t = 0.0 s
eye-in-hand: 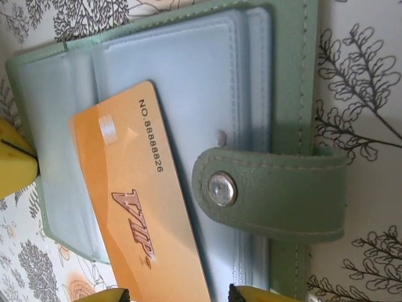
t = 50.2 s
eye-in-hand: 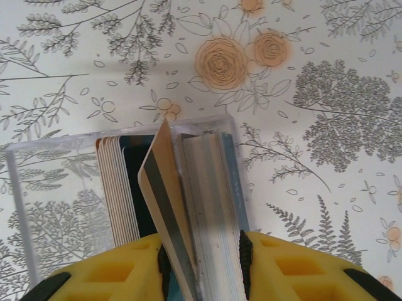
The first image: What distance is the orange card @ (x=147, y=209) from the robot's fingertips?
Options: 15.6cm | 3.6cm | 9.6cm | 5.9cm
3.6cm
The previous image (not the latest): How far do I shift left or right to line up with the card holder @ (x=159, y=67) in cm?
left by 0.6cm
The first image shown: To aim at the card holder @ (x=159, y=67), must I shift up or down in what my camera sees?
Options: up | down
up
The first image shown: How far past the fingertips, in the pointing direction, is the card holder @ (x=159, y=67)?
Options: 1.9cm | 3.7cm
3.7cm
